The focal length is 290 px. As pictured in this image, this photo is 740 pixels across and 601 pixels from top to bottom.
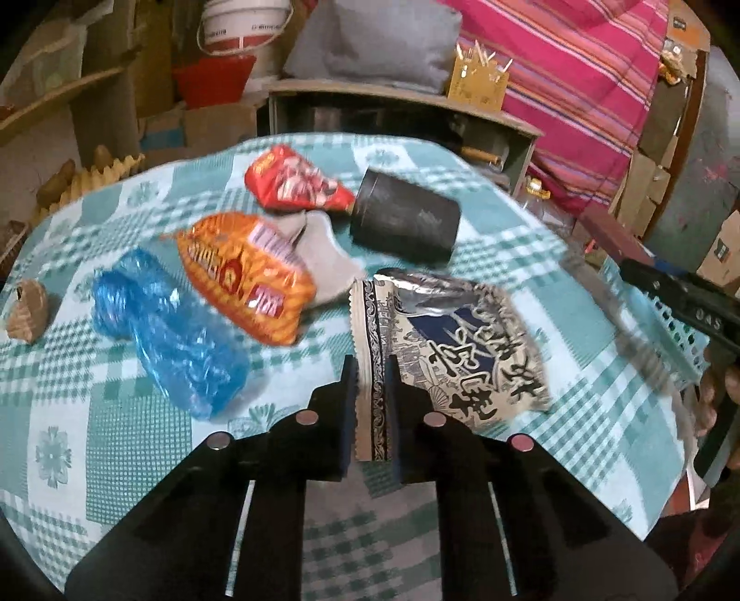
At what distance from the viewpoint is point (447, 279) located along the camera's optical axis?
166 mm

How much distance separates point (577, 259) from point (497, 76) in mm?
620

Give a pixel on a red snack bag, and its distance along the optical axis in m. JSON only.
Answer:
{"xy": [296, 183], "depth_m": 0.225}

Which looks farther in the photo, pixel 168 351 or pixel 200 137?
pixel 200 137

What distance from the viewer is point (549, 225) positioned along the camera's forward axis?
1380 mm

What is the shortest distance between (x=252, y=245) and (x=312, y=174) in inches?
5.00

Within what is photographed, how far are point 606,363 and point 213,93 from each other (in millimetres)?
850

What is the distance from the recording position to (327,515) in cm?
9.3

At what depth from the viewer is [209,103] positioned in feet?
1.658

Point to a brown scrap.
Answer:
[26,315]

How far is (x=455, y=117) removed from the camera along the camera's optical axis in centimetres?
79.0

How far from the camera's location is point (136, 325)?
110 millimetres

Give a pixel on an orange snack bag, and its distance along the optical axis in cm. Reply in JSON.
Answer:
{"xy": [245, 278], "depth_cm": 14.5}

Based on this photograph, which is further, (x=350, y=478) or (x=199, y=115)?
(x=199, y=115)

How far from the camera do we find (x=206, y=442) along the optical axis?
0.062 m

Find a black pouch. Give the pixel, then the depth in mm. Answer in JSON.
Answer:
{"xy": [403, 222], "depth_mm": 180}

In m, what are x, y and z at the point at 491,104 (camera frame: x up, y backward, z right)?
(0.508, -0.590, 0.325)

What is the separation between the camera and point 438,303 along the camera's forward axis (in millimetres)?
160

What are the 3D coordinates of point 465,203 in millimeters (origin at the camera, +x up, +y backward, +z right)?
(99, -289, 105)

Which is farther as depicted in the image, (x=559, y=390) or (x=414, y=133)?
(x=414, y=133)

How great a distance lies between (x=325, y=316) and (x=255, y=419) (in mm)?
72

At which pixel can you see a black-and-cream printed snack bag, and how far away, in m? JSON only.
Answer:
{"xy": [453, 342], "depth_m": 0.144}

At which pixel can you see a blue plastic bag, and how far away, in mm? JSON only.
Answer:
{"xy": [171, 333], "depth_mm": 113}
